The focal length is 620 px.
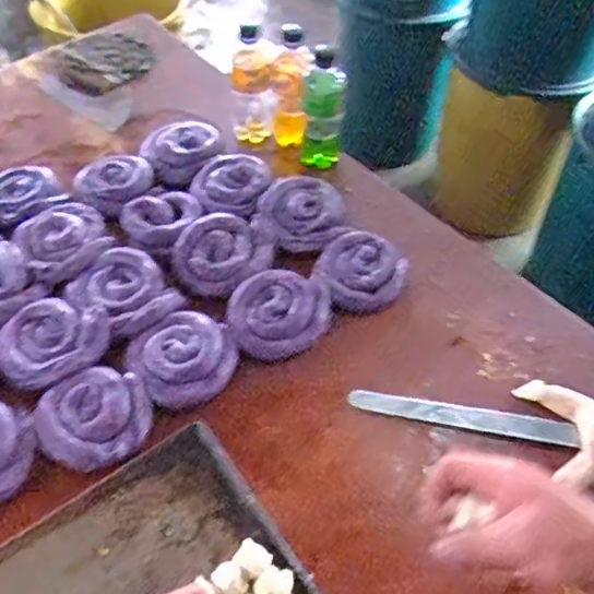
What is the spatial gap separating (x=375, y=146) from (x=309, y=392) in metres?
1.819

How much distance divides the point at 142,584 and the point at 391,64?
71.68 inches

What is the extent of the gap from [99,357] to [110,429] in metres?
0.085

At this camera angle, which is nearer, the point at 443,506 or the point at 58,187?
the point at 443,506

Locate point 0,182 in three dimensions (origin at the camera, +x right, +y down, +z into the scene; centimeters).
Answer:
(-40.9, -15.8, 85.4)

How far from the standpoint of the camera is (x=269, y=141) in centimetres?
95.1

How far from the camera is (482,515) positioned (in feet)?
1.412

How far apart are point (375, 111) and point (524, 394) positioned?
1.711m

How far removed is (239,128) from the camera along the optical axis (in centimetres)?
96.5

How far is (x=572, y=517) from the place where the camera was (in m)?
0.407

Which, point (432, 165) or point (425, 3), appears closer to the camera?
point (425, 3)

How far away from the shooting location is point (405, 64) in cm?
195.8

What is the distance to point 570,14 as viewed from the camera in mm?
1552

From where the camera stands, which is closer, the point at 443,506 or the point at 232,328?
the point at 443,506

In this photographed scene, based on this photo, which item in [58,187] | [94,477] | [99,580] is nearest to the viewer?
[99,580]

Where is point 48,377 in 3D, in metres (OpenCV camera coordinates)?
(-0.266, 0.086, 0.661)

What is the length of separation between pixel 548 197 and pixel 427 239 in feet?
3.576

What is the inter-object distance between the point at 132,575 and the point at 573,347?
571mm

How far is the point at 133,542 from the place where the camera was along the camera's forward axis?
1.828 ft

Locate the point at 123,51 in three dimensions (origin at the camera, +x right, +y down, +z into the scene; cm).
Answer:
(-29.7, -42.1, 106.1)

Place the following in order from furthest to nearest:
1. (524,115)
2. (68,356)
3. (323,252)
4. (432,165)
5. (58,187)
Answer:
(432,165)
(524,115)
(58,187)
(323,252)
(68,356)

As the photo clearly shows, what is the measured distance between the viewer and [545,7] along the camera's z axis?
64.01 inches

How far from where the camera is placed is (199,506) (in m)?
0.574
